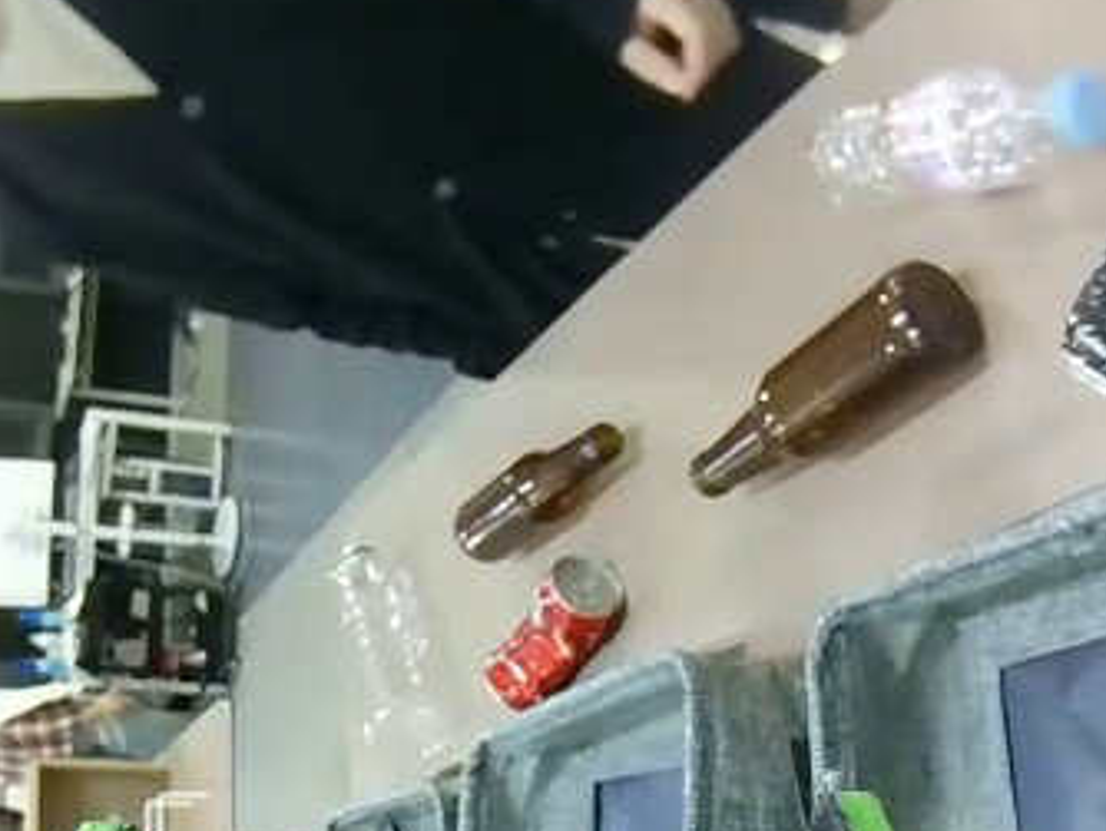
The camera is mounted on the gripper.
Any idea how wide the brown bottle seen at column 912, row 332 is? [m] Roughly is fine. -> 0.05 meters
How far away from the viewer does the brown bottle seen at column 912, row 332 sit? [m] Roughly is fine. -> 0.50 meters
